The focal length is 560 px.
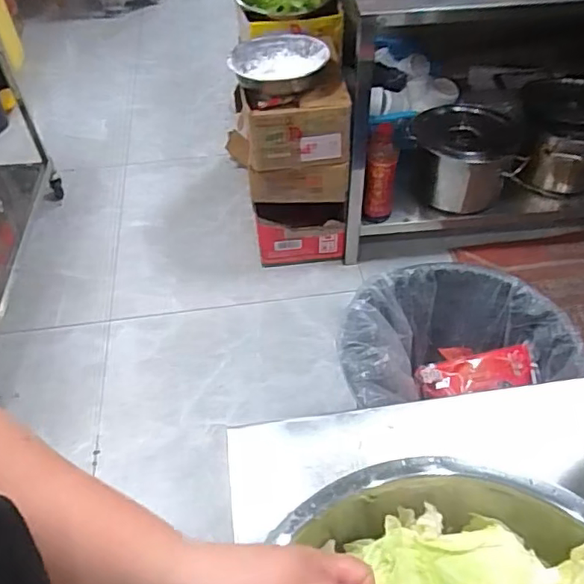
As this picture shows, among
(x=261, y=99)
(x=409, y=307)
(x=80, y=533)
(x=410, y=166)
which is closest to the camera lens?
(x=80, y=533)

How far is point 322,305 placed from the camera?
1721 mm

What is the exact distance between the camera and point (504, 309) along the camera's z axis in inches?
46.17

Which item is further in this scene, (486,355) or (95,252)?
(95,252)

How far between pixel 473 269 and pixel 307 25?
0.922m

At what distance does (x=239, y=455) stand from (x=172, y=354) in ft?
3.648

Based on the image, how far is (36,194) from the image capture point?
195.1 cm

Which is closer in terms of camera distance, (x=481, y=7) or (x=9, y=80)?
(x=481, y=7)

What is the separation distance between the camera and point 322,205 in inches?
63.97

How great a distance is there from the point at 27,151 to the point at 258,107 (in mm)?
1297

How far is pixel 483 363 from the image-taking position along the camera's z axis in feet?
3.831

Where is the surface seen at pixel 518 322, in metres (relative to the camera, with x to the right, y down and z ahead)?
(0.465, 0.062, 1.147)

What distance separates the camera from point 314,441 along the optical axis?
58.5 centimetres

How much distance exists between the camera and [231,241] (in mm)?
1901

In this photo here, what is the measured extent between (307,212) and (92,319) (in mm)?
735

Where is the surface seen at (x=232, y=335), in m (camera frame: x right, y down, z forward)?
(-0.178, 0.131, 1.680)

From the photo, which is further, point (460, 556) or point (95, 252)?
point (95, 252)

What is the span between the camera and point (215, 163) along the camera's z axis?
2146mm

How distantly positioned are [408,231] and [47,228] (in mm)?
1271

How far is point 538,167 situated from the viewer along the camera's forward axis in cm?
172.2

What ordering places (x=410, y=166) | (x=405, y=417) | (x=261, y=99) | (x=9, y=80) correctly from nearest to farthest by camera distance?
(x=405, y=417), (x=261, y=99), (x=410, y=166), (x=9, y=80)

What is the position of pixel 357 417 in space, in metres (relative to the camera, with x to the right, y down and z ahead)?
(0.070, 0.135, 0.600)

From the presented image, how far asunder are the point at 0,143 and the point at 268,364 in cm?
154.3
